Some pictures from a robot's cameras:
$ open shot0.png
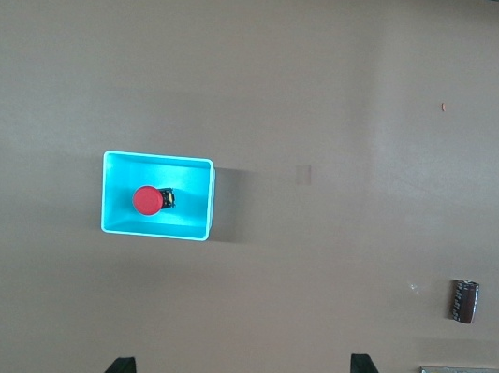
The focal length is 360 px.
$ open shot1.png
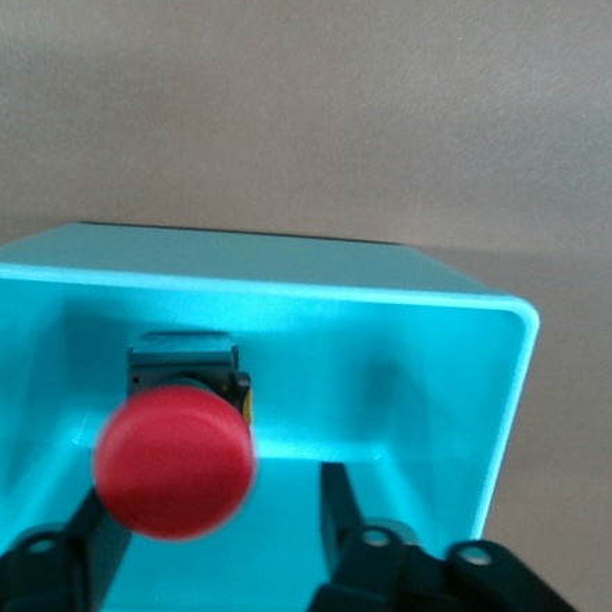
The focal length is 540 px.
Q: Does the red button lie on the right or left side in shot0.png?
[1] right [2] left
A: [2]
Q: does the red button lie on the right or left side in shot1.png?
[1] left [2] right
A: [1]
